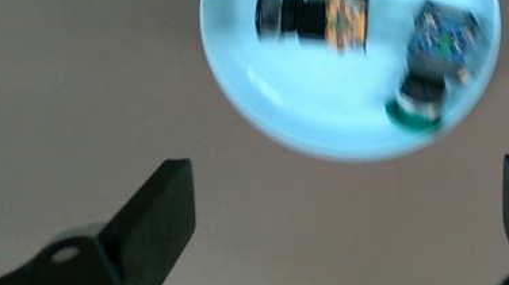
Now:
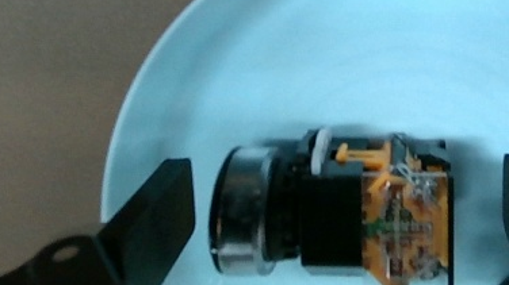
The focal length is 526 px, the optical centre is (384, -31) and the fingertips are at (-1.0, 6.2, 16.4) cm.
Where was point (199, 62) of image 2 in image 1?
out of view
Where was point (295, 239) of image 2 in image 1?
[295, 26]
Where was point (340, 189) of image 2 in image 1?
[316, 6]
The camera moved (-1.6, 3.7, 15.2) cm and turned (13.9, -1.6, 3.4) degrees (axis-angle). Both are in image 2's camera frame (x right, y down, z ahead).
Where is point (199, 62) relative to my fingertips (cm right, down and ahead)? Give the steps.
Same point in image 1: out of view, so can't triangulate
Depth ≈ 16.3 cm
Right of the camera = (x - centre x) · depth / focal length = (199 - 384) · 16.3 / 526 = -5.7 cm
Down from the camera = (y - centre y) · depth / focal length = (62 - (-31)) · 16.3 / 526 = 2.9 cm
Offset = (right, down, depth) - fingertips = (-5.7, 2.9, 16.3) - (-1.0, 6.2, 16.4) = (-4.7, -3.3, -0.1) cm
Between the fingers? no
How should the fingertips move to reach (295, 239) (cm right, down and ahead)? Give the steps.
Same point in image 1: (295, 26)
Lens distortion: small
With the camera's turn undone = (295, 26) rotated by (-13.9, 1.6, -3.4) degrees = (313, 166)
Shift in y = 166 - 239 = -73 px
Pixels from centre = 166 - (-31) = 197 px
Depth = (focal length · move down - pixels from centre · move ahead) / shift = (526 · 3.7 - 197 · 15.2) / (-73) = (1946.2 - 2994.4) / (-73) = -1048.2 / (-73) = 14.4 cm
Right of the camera = (x - centre x) · depth / focal length = (295 - 384) · 14.4 / 526 = -2.4 cm
Down from the camera = (y - centre y) · depth / focal length = (239 - (-31)) · 14.4 / 526 = 7.4 cm
Offset = (right, down, depth) - fingertips = (-2.4, 7.4, 14.4) - (-1.0, 6.2, 16.4) = (-1.4, 1.2, -2.0) cm
Between the fingers? yes
